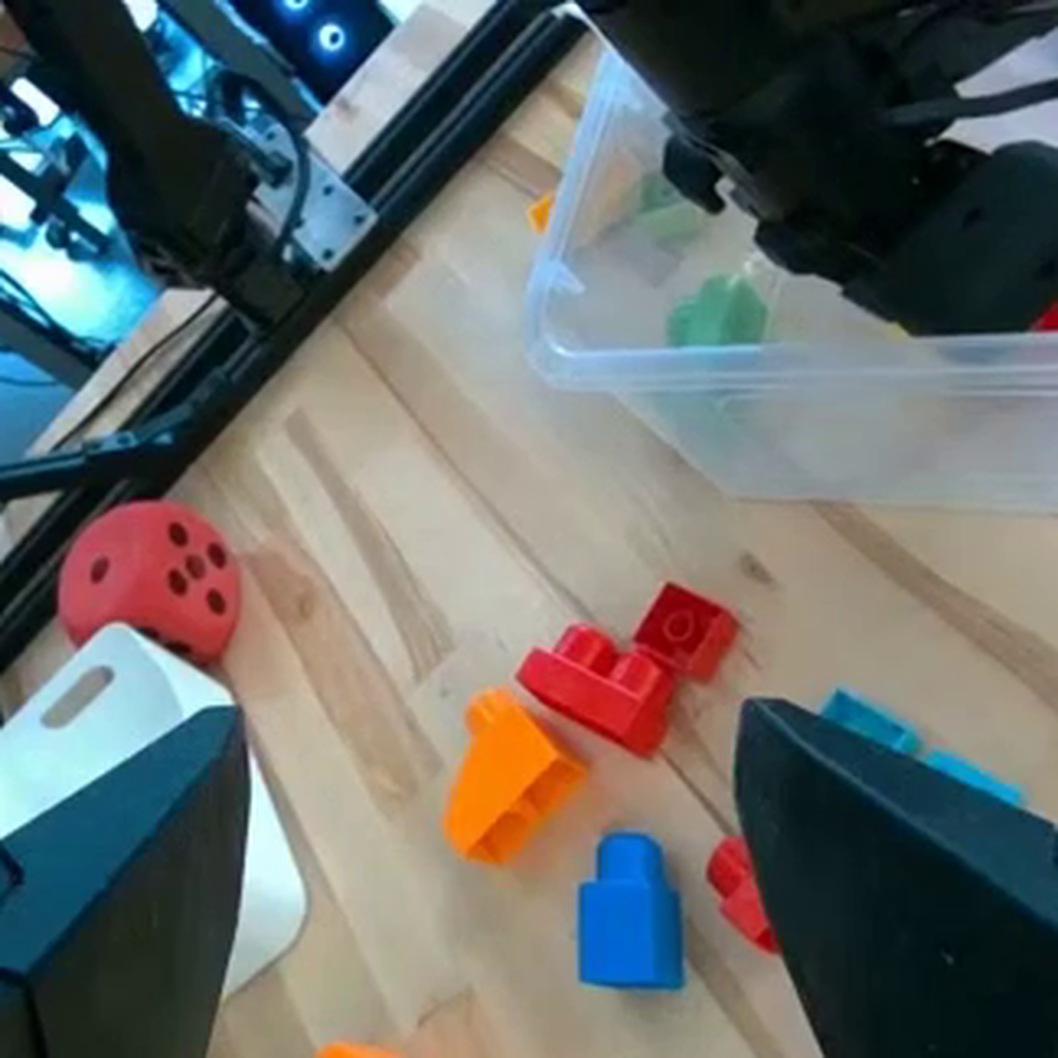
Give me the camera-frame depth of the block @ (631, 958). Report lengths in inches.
16.0 inches.

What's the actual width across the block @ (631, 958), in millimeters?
38 millimeters.

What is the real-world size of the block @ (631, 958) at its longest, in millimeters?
58 millimeters.

